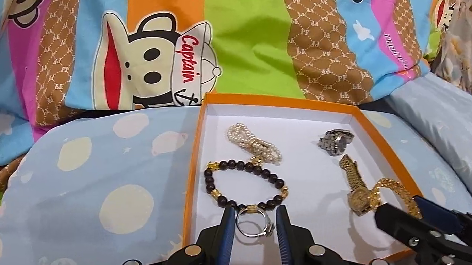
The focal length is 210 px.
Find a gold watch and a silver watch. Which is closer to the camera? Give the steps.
Gold watch: pixel (355, 189), depth: about 17.9 cm
Silver watch: pixel (335, 141), depth: about 22.0 cm
Depths: 17.9 < 22.0
Answer: gold watch
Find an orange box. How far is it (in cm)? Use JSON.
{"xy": [191, 180], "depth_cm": 14.2}
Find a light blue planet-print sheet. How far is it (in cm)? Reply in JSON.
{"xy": [102, 194], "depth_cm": 14.8}
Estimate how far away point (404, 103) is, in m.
0.322
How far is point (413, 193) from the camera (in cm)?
16.3
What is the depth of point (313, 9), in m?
0.326
